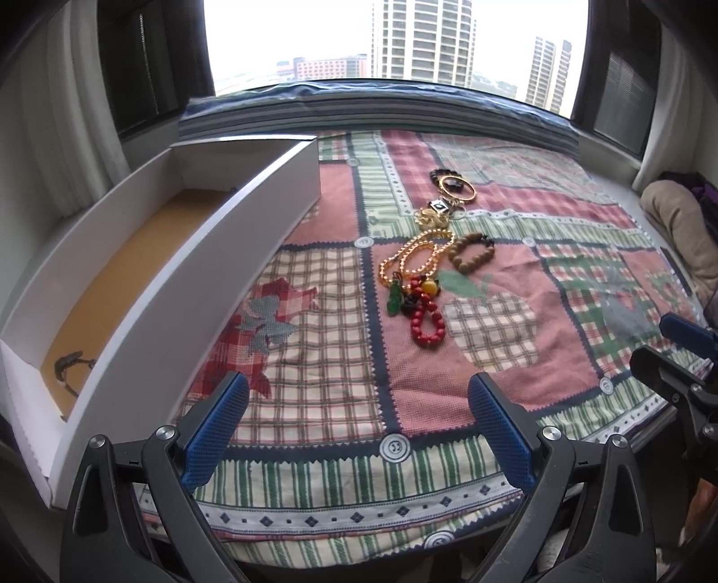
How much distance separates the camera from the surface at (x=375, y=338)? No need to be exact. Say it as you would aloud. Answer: Two hundred fifty-three millimetres
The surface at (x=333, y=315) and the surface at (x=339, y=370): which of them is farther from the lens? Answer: The surface at (x=333, y=315)
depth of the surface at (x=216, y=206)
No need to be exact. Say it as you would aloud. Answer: Three hundred ninety-nine millimetres
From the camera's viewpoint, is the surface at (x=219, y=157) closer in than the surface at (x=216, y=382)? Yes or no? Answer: No
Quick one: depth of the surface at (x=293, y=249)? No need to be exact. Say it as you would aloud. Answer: Three hundred thirty millimetres
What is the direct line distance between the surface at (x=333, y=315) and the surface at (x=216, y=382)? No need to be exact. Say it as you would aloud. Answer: One hundred twenty-nine millimetres
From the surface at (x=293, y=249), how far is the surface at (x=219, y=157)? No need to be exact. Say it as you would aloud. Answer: Two hundred thirty-four millimetres
